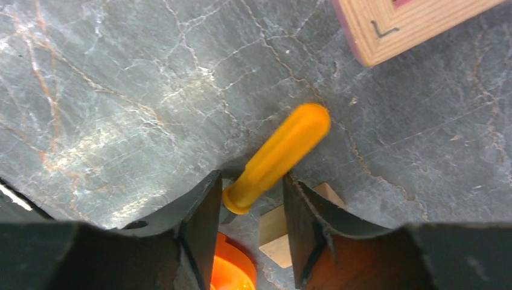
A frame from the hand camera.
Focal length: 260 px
3 cm wide hole, the yellow screwdriver pass or not
Yes or no?
Yes.
Tell me the distance from the viewpoint to the yellow screwdriver. Reply in plain English.
The z-distance from the camera to the yellow screwdriver is 11.8 cm.
